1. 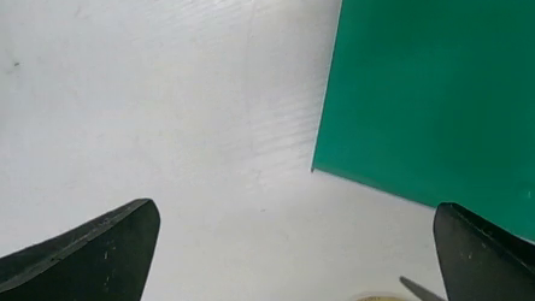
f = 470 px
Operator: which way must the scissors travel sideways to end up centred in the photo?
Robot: left
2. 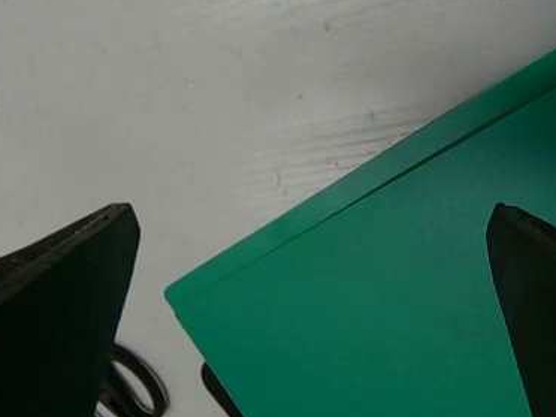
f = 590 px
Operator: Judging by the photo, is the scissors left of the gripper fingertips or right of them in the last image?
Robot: left
